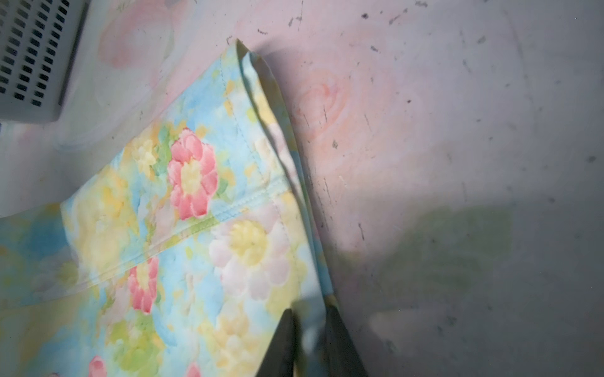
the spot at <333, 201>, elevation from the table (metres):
0.00
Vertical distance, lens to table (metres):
0.10
